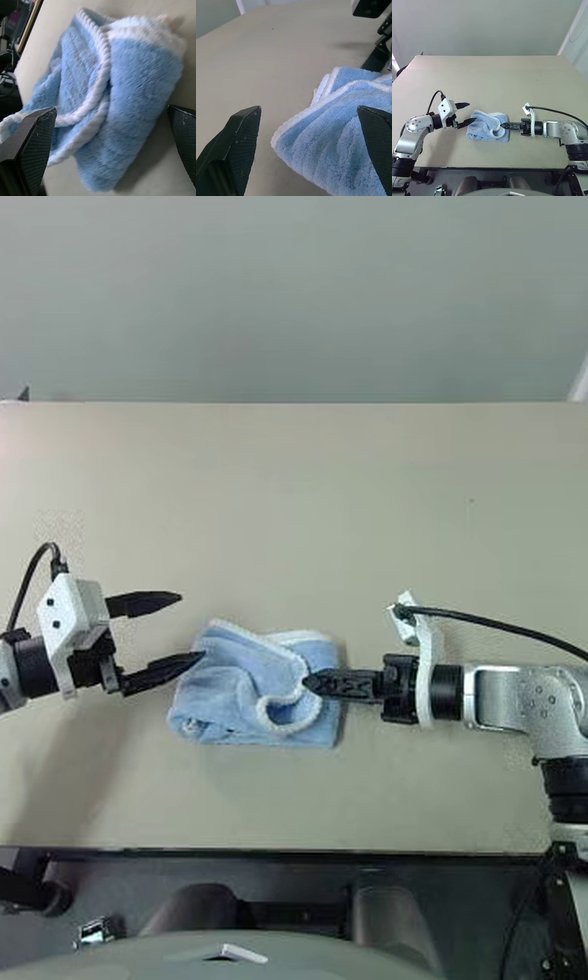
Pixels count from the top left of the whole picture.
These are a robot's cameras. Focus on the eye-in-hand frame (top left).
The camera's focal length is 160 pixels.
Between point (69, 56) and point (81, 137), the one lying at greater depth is point (69, 56).
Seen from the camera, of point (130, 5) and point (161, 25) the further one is point (130, 5).
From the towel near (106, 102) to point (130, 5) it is 4 inches.
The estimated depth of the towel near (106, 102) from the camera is 4 inches.
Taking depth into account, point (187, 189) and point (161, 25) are 3 inches apart.
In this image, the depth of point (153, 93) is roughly 3 inches.
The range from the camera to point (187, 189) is 3 inches.
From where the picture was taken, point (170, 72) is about 3 inches away.
